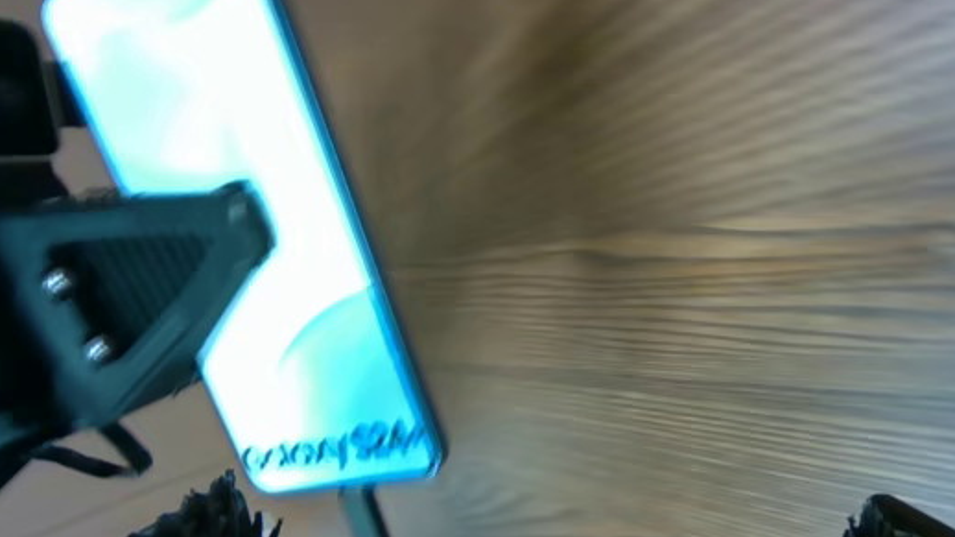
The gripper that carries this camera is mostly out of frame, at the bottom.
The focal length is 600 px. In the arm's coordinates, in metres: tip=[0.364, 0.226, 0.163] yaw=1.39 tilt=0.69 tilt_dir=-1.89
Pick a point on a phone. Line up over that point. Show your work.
Phone: pixel (174, 43)
Where the gripper would land: (869, 280)
Offset right in the picture ≈ -0.133 m
Offset up in the picture ≈ 0.077 m
Picture right, in the arm's axes = (cos(yaw), sin(yaw)) = (cos(1.39), sin(1.39)) = (0.180, 0.984)
Picture up, in the arm's axes = (-sin(yaw), cos(yaw)) = (-0.984, 0.180)
Move = offset right × picture right + offset up × picture up = -0.133 × (0.180, 0.984) + 0.077 × (-0.984, 0.180) = (-0.100, -0.117) m
New position = tip + move = (0.364, 0.226) + (-0.100, -0.117) = (0.264, 0.109) m
Distance to move = √((-0.100)² + (-0.117)²) = 0.154 m
Lined up to begin with (within 0.02 m)? 0.154 ≥ 0.02, so no
